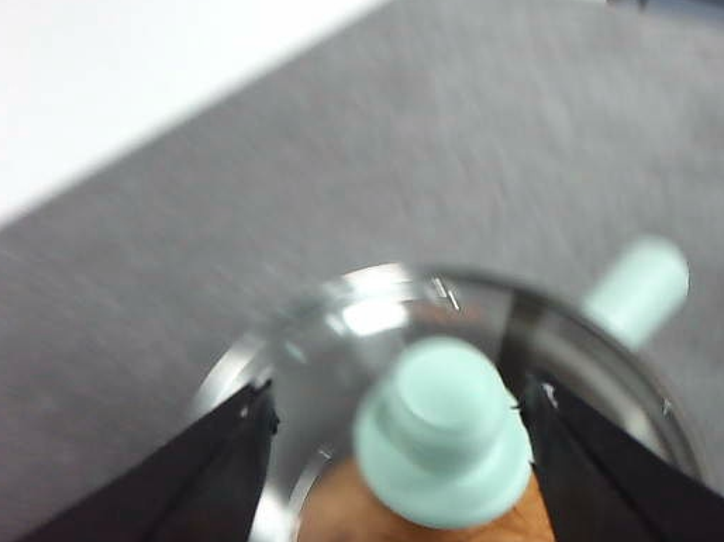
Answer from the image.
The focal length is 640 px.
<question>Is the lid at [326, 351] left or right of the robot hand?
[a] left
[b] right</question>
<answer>[a] left</answer>
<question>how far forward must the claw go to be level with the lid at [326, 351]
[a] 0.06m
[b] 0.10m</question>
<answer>[b] 0.10m</answer>
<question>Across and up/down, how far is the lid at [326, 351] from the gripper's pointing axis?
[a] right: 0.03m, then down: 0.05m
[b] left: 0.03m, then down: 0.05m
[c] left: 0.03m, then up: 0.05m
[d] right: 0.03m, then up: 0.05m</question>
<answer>[b] left: 0.03m, then down: 0.05m</answer>
